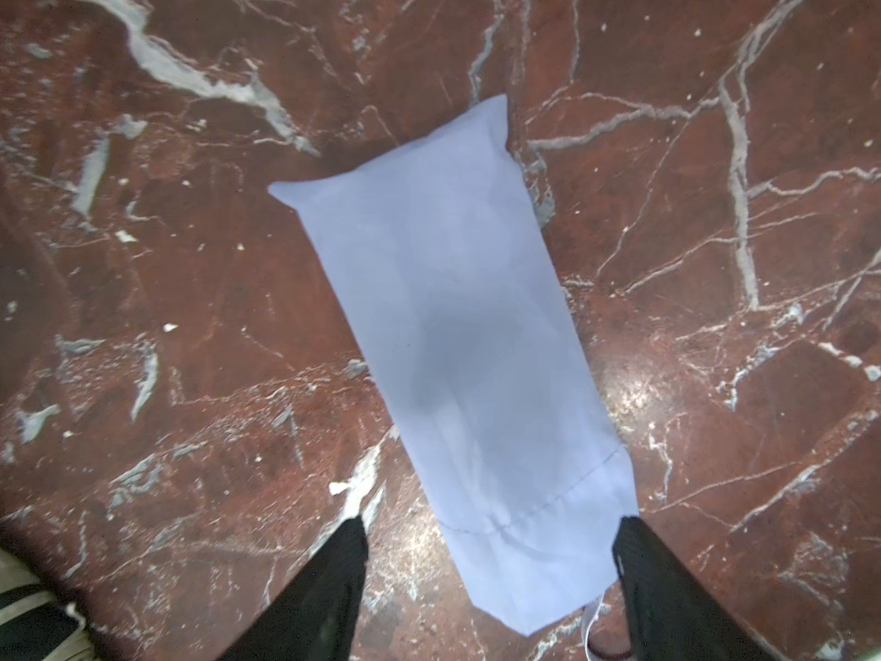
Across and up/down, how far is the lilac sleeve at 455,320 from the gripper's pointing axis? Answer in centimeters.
left: 1.2, then up: 3.3
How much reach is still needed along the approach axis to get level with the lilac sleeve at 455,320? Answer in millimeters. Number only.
50
